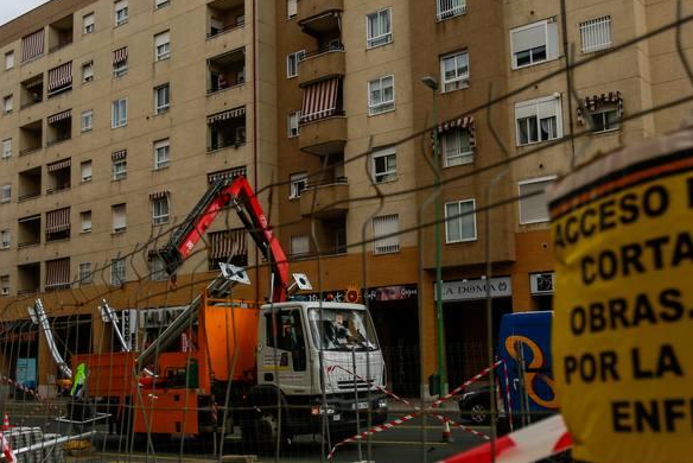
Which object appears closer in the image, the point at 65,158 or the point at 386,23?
the point at 386,23

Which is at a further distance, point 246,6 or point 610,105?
point 246,6

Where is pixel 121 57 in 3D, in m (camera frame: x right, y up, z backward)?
(-9.98, 7.73, -40.27)

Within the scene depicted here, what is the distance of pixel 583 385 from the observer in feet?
5.77

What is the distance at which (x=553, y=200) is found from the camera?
6.41ft

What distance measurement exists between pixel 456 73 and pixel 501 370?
16938 millimetres

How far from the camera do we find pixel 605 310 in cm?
171

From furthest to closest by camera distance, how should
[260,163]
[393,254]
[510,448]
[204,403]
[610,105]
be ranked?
[260,163], [393,254], [610,105], [204,403], [510,448]

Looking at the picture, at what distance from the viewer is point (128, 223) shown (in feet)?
124

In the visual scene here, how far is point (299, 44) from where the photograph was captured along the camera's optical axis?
3395cm

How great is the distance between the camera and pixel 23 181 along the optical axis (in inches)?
1782

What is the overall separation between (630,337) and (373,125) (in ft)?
93.6

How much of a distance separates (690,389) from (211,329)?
48.0 ft

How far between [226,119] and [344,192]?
7.29 metres

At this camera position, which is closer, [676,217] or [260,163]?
[676,217]

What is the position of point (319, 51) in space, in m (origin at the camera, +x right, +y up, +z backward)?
(-0.95, 6.69, -33.23)

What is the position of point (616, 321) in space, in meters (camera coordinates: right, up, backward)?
(0.53, -0.18, -1.68)

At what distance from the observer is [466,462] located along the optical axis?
2305 millimetres

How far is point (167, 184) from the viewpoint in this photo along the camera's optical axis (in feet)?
120

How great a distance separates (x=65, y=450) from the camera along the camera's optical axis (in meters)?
8.99

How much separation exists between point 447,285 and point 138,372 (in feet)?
69.0

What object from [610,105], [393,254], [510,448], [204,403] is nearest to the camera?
[510,448]

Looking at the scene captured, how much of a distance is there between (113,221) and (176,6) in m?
9.54
